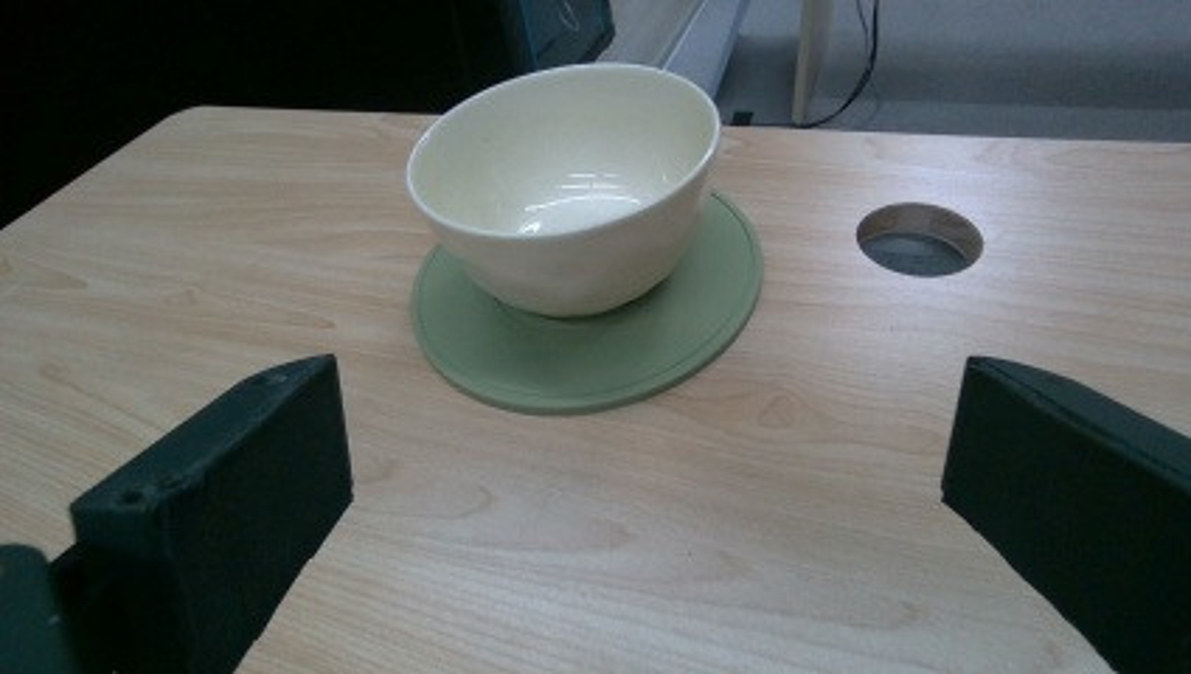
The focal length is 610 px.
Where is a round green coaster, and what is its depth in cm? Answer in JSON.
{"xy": [535, 363], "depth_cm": 24.6}
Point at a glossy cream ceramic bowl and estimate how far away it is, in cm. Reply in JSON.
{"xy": [560, 167], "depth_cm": 29.6}
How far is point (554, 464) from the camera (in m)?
0.22
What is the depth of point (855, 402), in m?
0.21
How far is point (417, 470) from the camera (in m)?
0.23
